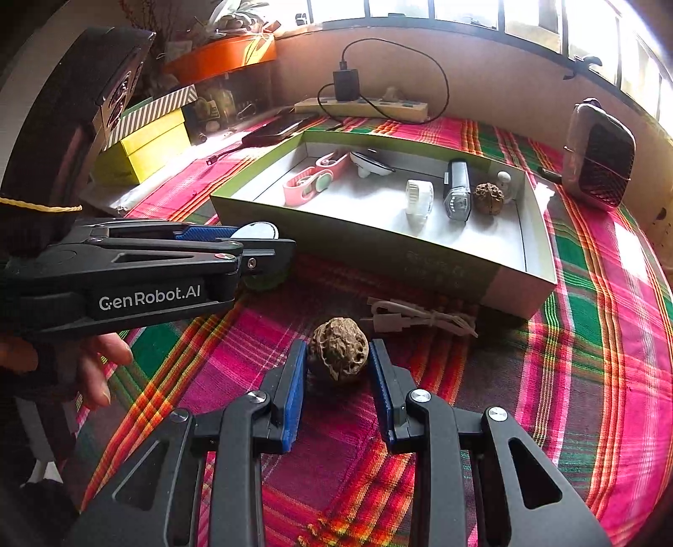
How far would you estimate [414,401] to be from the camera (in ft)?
0.241

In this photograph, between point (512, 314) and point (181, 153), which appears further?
point (181, 153)

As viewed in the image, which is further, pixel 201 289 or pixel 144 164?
pixel 144 164

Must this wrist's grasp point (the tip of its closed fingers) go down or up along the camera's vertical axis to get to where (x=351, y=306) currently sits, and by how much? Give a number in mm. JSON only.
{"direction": "up", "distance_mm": 23}

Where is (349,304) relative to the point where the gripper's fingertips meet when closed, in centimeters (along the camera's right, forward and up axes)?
(0.7, 2.0, 2.4)

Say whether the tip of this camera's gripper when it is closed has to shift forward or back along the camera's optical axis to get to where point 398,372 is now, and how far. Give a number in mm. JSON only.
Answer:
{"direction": "back", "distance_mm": 37}

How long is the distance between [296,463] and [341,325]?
6.8 cm

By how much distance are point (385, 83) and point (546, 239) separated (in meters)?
0.503

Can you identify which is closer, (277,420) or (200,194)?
(277,420)

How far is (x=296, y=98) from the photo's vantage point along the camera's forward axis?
534 millimetres

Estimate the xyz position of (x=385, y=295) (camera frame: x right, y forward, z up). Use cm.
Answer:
(3.0, 15.0, -0.7)

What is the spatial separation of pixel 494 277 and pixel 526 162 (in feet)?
1.009

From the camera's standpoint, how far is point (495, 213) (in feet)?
0.584

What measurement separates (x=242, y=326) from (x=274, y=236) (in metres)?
0.056

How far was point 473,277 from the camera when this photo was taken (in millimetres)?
125

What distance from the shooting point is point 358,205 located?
0.678 feet

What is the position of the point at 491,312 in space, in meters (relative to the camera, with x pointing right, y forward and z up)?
(0.094, 0.133, -0.018)

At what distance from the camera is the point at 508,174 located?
0.174m

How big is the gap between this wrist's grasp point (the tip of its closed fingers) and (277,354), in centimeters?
3.2

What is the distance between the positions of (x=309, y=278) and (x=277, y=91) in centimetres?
61.9

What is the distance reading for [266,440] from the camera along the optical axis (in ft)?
0.208

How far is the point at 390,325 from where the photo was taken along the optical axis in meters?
0.130

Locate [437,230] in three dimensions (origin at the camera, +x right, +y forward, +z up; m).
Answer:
(0.077, 0.180, 0.039)

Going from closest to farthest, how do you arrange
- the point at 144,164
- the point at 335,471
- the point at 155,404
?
the point at 335,471 → the point at 155,404 → the point at 144,164

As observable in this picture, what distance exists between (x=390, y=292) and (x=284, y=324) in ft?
0.213

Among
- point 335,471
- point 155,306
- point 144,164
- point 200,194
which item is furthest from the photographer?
point 144,164

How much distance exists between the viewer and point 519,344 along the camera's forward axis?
0.385 feet
